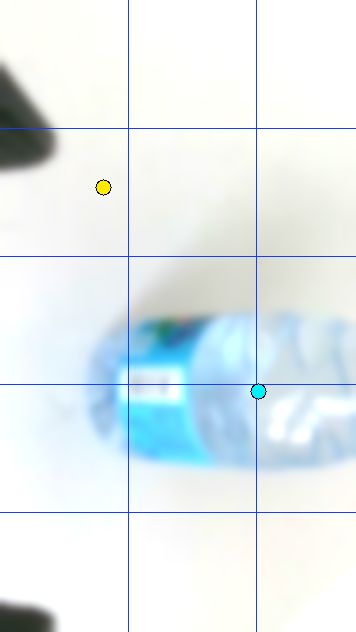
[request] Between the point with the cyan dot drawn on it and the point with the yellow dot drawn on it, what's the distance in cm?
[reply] 13.1 cm.
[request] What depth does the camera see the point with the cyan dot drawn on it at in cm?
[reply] 26.4 cm.
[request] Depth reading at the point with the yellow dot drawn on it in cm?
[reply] 33.8 cm.
